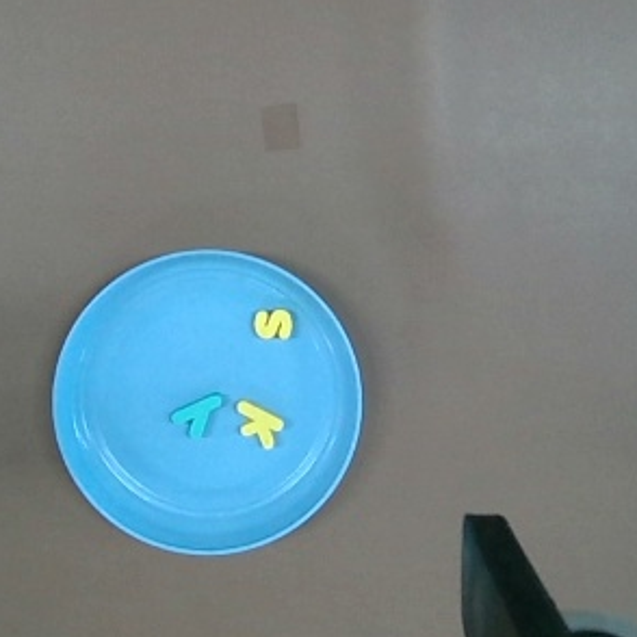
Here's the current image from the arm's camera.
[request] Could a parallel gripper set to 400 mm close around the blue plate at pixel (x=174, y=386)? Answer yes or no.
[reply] Yes.
